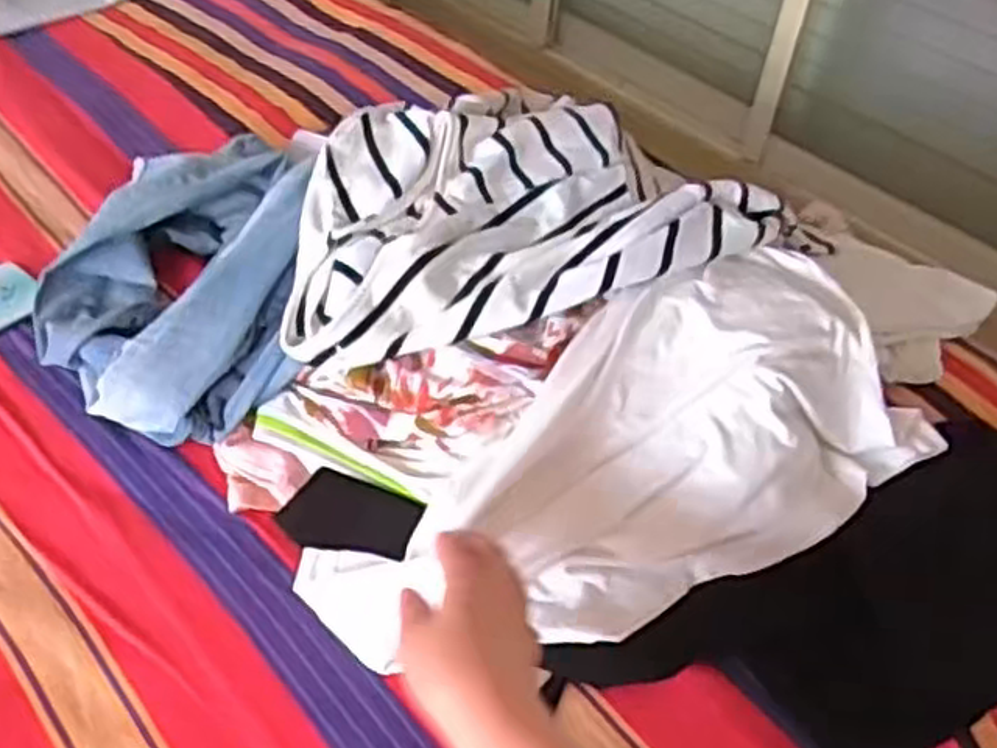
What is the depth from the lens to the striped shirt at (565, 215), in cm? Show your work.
Edges: (280, 338), (790, 214)
Actual span across the view ~ 40.1 cm
Span in the image = sqrt((790 - 280)**2 + (338 - 214)**2) = 525 px
Focal length ~ 1010 px
Depth = focal length * actual span / span in the image = 1010 * 40.1 / 525 = 77.1 cm
